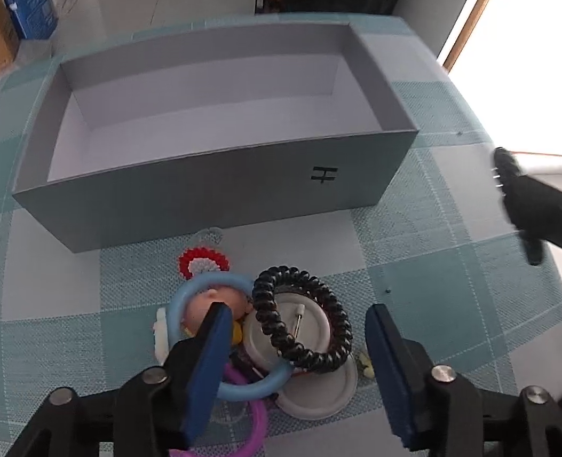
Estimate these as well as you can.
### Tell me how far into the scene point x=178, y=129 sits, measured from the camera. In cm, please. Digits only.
20.0

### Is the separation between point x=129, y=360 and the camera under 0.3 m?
Yes

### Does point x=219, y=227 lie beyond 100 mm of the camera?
Yes

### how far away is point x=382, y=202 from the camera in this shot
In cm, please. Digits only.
18.8

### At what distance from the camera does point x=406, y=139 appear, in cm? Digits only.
13.5

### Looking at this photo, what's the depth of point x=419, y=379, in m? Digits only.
0.075

